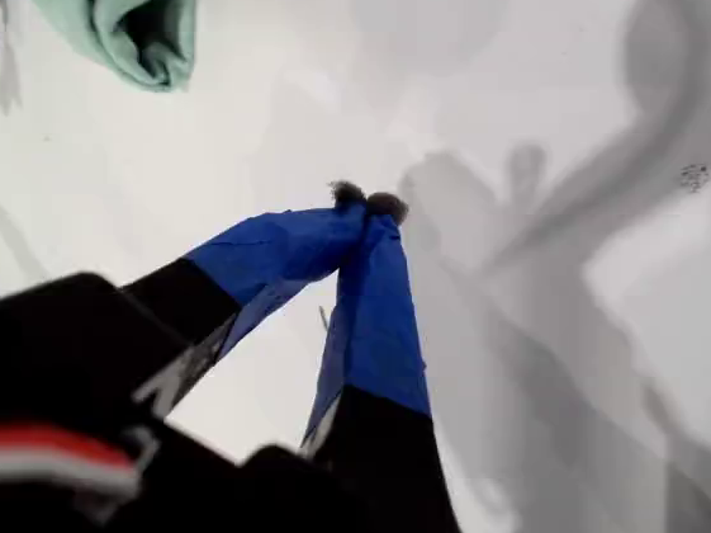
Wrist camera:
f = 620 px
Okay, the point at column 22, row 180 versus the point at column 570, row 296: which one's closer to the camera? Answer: The point at column 570, row 296.
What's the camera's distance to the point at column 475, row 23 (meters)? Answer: 0.185 m.
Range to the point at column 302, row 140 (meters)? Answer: 0.239 m.
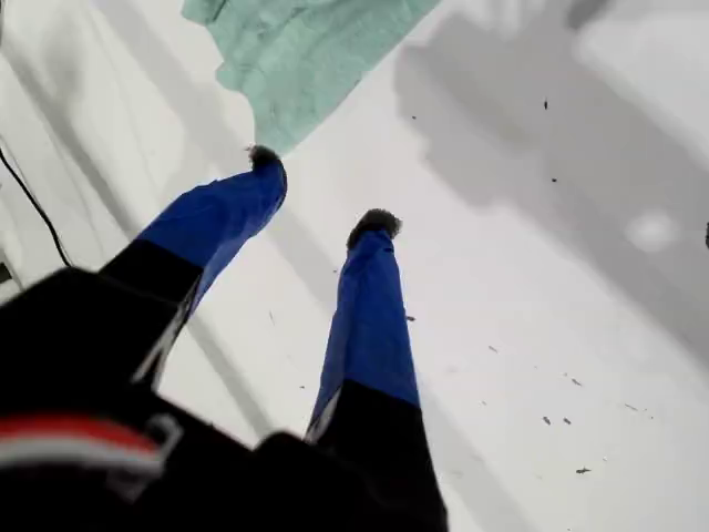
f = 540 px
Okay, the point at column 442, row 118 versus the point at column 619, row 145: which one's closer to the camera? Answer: The point at column 619, row 145.
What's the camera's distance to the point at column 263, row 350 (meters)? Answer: 0.355 m.
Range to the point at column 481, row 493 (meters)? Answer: 0.261 m.
